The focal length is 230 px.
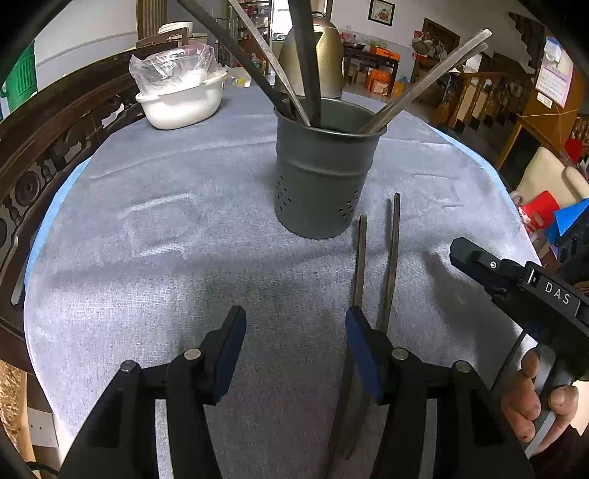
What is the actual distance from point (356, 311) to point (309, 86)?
0.387 feet

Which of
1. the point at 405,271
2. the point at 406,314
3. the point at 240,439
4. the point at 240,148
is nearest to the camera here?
the point at 240,439

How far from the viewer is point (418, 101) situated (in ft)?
9.65

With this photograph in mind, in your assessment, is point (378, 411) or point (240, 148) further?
point (240, 148)

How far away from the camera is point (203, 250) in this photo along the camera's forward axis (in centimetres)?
18.1

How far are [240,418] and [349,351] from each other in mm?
86

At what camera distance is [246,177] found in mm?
242

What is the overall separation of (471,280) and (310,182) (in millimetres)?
194

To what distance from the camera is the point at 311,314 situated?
0.16m

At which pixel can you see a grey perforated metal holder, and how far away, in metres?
(324, 177), 0.143 metres

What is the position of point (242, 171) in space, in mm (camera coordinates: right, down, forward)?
(-60, -95, 248)

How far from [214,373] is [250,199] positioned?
18.2 cm

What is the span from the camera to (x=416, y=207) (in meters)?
0.24

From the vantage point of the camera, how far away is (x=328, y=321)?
154 mm

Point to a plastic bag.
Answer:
[167, 70]

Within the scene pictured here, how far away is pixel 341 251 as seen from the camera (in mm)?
190

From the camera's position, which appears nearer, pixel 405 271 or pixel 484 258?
pixel 484 258

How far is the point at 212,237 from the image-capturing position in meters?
0.19

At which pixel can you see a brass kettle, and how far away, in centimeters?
[330,61], 32.2 centimeters

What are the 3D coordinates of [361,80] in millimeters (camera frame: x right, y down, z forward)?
(1204, -3080, 3027)
